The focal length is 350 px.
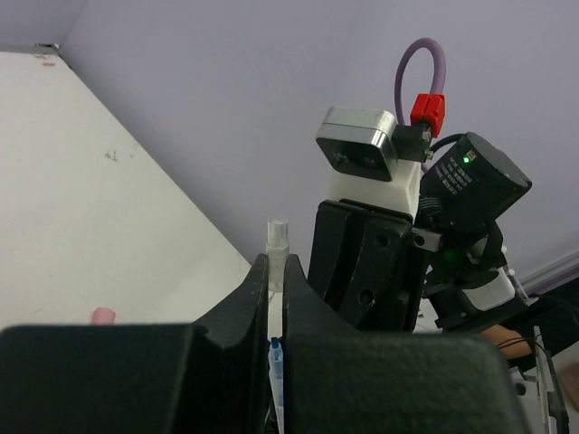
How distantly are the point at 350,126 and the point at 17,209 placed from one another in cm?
51.4

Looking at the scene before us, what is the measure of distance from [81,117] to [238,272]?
1.447 ft

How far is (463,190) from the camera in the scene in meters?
0.24

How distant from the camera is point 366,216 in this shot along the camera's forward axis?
211 mm

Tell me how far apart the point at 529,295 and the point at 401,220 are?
2.145 feet

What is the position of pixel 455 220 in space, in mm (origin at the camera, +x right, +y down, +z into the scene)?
(117, 0, 257)

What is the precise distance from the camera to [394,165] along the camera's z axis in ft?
0.67

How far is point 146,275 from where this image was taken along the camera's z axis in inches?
23.01

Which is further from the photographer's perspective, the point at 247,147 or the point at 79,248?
the point at 247,147

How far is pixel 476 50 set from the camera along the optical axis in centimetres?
58.9

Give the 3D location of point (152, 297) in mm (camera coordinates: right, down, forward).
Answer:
(-231, 127, 568)

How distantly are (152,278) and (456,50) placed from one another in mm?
646

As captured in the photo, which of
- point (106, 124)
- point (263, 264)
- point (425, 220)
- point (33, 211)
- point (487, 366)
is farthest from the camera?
point (106, 124)

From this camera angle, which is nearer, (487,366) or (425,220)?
(487,366)

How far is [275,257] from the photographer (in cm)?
13.9

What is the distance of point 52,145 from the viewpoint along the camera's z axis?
0.59 m

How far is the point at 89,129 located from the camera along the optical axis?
2.236ft

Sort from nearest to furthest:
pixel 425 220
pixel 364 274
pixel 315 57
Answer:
1. pixel 364 274
2. pixel 425 220
3. pixel 315 57

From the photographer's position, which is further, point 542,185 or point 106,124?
point 106,124

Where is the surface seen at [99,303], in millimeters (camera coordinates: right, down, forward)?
(-279, 119, 497)

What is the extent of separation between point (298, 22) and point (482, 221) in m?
0.55

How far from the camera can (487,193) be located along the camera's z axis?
0.24 metres

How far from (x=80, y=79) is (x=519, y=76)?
2.812 ft
